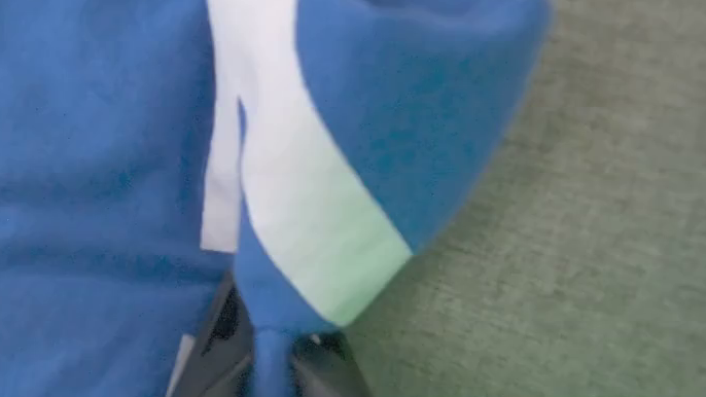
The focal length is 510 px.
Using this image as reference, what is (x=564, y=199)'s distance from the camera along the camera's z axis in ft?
0.332

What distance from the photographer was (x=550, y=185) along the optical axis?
10.2 cm

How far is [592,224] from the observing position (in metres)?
0.099

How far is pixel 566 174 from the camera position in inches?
4.00

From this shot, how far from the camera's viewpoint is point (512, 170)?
4.09 inches
